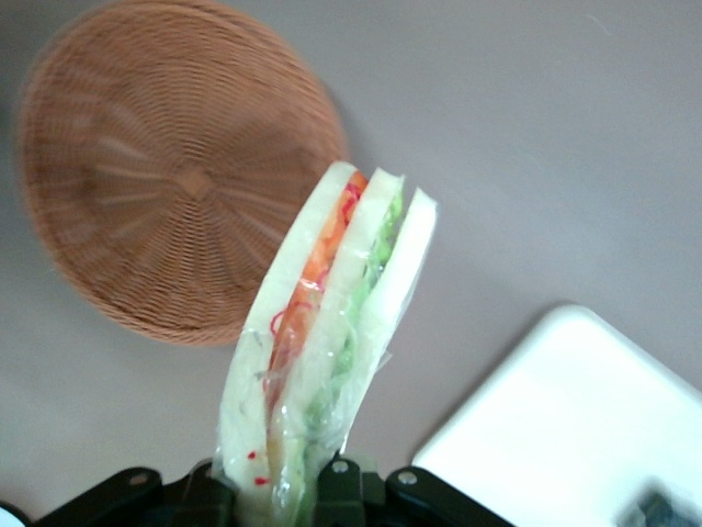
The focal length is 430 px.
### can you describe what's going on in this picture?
a black gripper is at the bottom of the view, with a layered sandwich in clear wrap standing up from it. behind it is a plain grey surface with a round brown woven basket at the upper left and a white rounded-corner board or tray at the lower right. the basket looks a bit blurry.

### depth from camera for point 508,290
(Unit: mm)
425mm

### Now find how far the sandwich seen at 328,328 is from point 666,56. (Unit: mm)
422mm

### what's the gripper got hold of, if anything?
it's holding a sandwich in clear plastic wrap.

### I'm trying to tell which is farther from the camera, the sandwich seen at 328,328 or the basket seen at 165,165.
the basket

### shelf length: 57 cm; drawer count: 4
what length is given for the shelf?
57 cm

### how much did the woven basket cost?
i can't tell its price from a photo.

